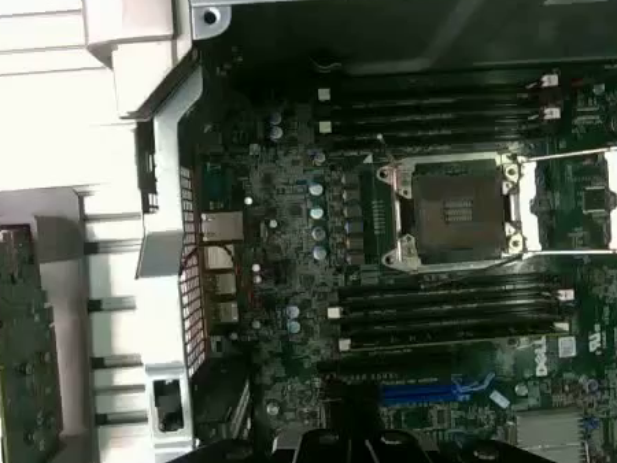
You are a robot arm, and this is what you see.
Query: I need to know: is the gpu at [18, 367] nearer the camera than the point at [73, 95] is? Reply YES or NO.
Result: YES
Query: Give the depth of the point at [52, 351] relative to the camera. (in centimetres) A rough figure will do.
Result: About 35 cm
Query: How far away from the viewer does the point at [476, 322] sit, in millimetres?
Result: About 351 mm
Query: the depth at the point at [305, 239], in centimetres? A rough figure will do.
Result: About 35 cm
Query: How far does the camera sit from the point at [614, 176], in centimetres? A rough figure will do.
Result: About 31 cm
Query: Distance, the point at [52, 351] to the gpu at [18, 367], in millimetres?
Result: About 42 mm
